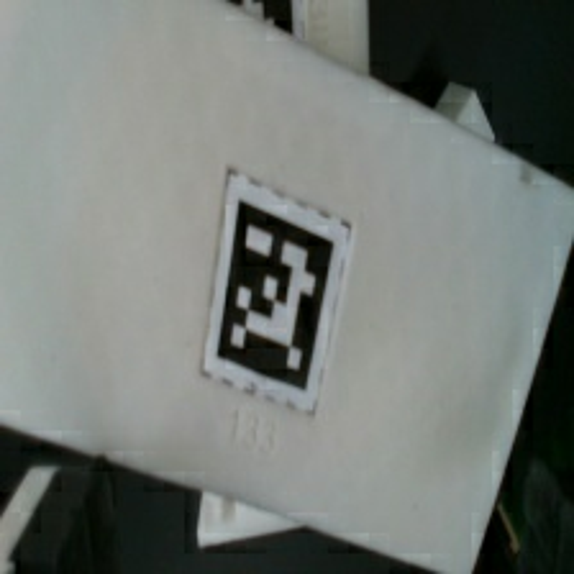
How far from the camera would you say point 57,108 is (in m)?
0.073

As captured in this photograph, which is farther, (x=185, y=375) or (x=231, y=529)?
(x=231, y=529)

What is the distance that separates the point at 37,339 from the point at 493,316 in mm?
95

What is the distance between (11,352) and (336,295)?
2.58 inches

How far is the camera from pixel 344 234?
0.083 meters

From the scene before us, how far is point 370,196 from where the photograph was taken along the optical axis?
82mm

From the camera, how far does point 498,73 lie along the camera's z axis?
246 millimetres

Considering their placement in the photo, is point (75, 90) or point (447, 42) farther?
point (447, 42)

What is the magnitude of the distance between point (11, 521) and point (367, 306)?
0.066m

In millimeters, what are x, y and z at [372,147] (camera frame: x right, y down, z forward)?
(16, -15, 80)

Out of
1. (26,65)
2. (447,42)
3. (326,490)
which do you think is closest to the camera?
(26,65)

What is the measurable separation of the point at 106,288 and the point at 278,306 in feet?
0.111

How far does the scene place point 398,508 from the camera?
9.8 centimetres

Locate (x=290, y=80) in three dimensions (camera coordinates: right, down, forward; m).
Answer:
(0.000, -0.021, 0.076)

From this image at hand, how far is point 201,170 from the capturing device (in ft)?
0.254

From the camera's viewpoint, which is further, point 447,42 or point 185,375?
point 447,42

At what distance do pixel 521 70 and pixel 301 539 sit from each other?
9.02 inches

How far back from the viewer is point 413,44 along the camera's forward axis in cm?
23.9

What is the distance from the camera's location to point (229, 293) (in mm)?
83

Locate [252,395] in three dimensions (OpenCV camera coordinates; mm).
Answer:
(-8, 14, 88)

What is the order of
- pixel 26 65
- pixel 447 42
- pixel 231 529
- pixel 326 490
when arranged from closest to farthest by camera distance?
pixel 26 65 → pixel 326 490 → pixel 231 529 → pixel 447 42

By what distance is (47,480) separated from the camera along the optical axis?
0.067 m

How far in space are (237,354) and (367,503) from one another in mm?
38
